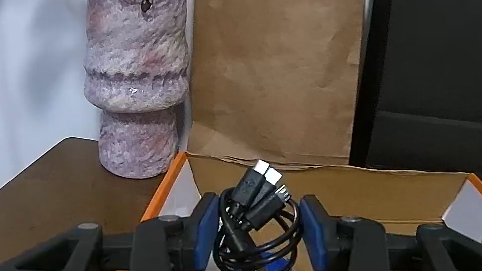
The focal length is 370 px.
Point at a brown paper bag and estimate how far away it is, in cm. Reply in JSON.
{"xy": [275, 63], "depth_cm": 43.6}
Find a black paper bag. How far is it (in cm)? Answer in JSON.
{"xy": [471, 31], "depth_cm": 35.5}
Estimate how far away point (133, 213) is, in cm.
38.6
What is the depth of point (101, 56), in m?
0.391
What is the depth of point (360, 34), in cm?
42.7
